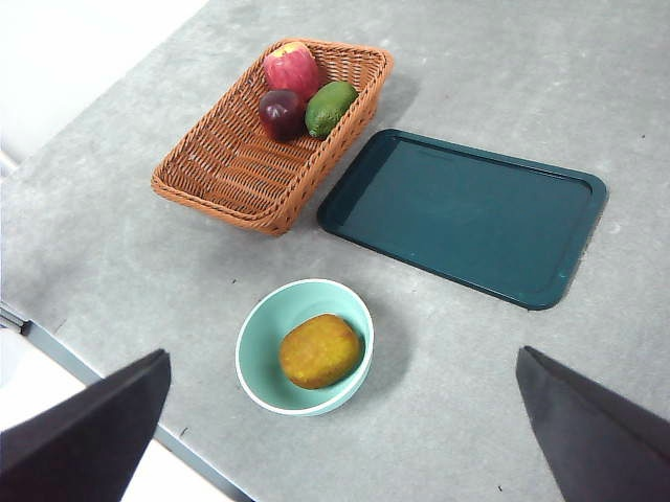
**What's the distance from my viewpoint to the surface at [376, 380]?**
About 41.9 cm from the camera.

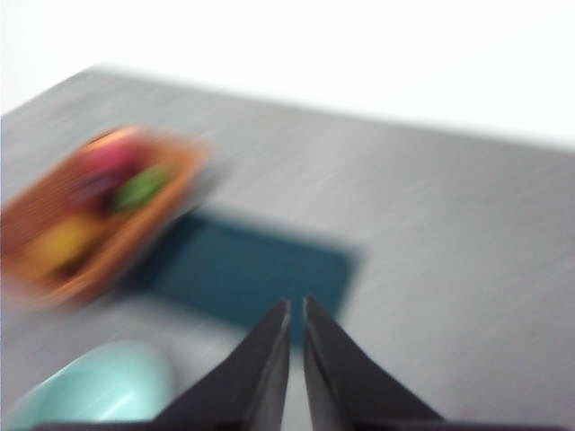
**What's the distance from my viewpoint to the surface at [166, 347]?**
About 44.9 cm from the camera.

